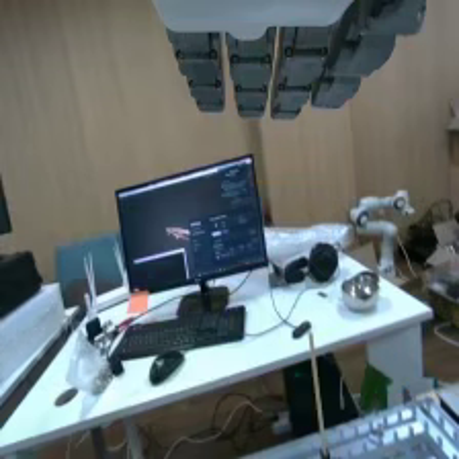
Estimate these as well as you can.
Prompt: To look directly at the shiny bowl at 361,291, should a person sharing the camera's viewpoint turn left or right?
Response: Right.

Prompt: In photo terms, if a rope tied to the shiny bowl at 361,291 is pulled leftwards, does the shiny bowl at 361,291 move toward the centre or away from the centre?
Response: Toward the centre.

